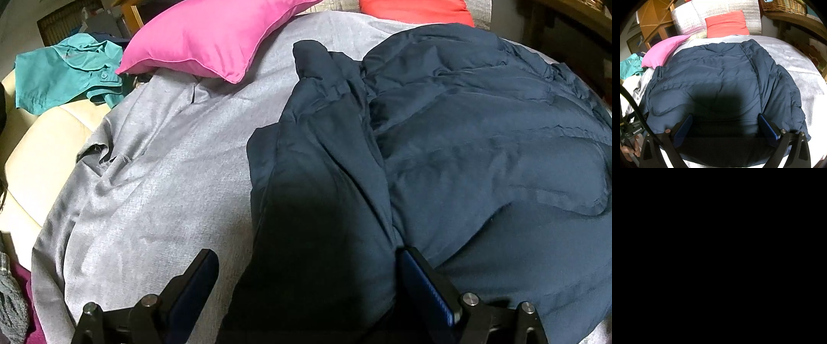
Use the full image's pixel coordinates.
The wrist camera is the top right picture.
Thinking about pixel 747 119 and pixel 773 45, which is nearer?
pixel 747 119

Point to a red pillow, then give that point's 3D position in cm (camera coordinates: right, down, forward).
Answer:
(726, 25), at (2.0, -60.6, 55.6)

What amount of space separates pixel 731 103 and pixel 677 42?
2.030ft

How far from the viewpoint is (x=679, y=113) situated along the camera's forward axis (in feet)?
0.331

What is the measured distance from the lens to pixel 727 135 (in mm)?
88

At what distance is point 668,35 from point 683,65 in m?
0.928

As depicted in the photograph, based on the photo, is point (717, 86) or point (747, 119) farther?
point (717, 86)

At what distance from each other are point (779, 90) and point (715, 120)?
0.111 m

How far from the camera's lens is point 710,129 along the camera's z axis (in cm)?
9.3

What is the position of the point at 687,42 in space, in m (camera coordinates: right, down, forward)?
(-0.303, -0.393, 0.505)

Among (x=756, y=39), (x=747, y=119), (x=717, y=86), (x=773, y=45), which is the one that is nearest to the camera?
(x=747, y=119)

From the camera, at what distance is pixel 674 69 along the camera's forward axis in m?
0.164

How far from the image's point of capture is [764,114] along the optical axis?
94 mm

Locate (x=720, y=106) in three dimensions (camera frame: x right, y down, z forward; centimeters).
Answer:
(-0.5, 2.2, 10.7)

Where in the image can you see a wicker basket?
(784, 5)

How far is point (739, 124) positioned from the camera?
0.310 feet

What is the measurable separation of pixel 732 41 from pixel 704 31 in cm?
60.9

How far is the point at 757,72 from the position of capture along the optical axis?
13.0 centimetres

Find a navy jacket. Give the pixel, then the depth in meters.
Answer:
(718, 80), 0.129 meters

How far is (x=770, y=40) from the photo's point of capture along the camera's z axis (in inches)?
14.83
